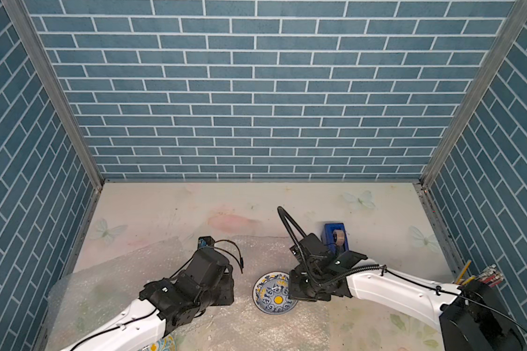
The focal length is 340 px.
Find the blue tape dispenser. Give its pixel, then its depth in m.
(329, 228), 1.025 m
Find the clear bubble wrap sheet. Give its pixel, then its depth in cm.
(100, 280), 98.1 cm
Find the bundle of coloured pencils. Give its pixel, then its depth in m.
(462, 279), 0.854 m
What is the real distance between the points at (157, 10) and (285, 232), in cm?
62.1
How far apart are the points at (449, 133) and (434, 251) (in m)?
0.38
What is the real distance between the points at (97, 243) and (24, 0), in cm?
65.5
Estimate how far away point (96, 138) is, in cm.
112.5
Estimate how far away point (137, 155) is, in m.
1.19
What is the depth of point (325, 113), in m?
1.06
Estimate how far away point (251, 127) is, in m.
1.10
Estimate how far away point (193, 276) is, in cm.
61.2
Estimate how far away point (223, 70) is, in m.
0.95
